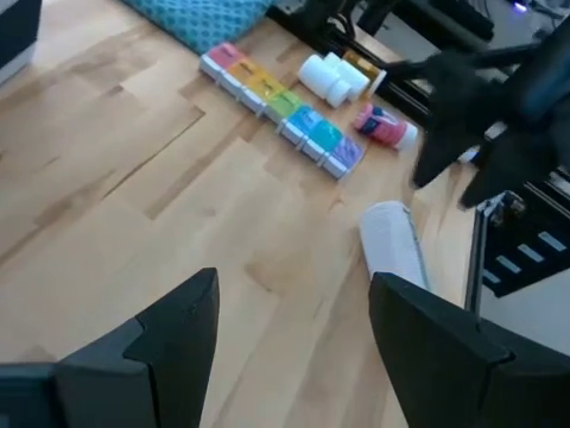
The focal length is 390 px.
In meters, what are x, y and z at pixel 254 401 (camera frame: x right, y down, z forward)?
(-0.023, 0.139, 0.283)

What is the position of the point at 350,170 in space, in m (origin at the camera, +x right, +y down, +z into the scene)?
(0.082, -0.054, 0.489)

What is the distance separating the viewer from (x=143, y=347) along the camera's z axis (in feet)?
0.199

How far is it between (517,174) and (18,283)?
39.8 centimetres

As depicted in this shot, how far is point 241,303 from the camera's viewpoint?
1.051 ft

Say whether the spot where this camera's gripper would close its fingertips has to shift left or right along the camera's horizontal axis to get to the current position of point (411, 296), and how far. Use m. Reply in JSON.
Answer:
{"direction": "right", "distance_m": 0.025}

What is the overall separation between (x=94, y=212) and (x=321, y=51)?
17.77 inches

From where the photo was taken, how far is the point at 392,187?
51.4cm

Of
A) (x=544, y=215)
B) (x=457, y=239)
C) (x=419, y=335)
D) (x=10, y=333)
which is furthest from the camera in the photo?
(x=544, y=215)

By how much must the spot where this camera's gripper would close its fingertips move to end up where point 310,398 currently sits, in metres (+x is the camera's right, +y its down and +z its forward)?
(0.017, 0.126, 0.194)

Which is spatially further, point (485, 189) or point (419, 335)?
point (485, 189)

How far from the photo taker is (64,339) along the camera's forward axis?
245 millimetres

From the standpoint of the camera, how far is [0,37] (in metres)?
0.277

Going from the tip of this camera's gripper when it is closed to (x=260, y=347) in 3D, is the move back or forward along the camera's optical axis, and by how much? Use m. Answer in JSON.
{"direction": "forward", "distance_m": 0.198}

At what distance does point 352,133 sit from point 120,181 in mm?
325

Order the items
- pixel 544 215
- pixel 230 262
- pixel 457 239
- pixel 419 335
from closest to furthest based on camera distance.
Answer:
pixel 419 335 < pixel 230 262 < pixel 457 239 < pixel 544 215

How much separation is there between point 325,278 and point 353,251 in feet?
0.183

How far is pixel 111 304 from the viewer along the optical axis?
270mm

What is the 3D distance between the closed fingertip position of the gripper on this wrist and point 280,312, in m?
0.234

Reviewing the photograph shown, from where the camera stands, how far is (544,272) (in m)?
0.740

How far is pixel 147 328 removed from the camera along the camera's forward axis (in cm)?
6.7

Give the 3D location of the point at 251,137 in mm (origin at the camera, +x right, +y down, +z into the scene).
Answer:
(-39, -87, 437)

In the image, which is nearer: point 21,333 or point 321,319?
point 21,333

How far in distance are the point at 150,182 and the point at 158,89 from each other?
0.417ft

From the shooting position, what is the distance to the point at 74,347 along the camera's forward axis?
245 millimetres

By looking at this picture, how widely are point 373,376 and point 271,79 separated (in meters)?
0.354
